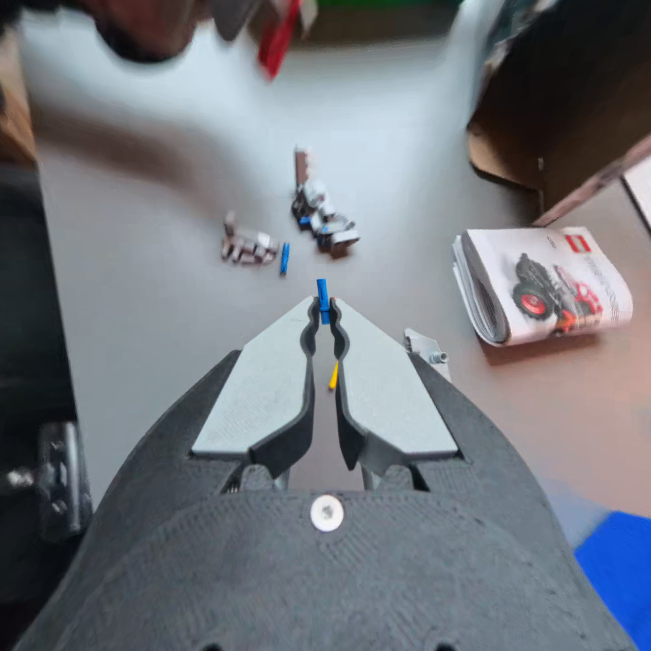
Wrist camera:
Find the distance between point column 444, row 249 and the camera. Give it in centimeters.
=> 24.4 centimeters from the camera.
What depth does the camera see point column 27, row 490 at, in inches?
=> 6.7 inches, roughly.
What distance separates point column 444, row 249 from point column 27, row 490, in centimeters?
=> ~34.7 centimeters
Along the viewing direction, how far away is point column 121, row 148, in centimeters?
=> Roughly 20.9 centimeters.
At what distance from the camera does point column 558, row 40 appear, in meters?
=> Approximately 0.282 meters.
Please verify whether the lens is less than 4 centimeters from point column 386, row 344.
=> no
